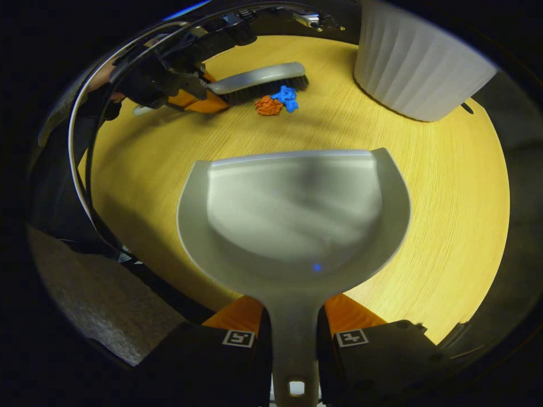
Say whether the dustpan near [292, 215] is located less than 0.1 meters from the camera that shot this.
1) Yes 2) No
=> 2)
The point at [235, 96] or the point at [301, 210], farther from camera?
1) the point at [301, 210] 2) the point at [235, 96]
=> 2)
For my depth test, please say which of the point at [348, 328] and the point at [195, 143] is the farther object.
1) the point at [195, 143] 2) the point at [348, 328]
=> 1)
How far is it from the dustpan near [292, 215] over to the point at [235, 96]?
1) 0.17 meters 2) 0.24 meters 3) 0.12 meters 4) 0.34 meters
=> 2)
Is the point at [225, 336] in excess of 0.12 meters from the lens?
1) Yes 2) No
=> 2)
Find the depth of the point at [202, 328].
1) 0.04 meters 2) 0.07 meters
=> 2)
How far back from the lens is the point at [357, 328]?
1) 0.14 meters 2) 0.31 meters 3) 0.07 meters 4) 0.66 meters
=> 3)
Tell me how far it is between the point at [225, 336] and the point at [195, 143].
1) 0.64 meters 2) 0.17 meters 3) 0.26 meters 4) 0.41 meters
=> 3)
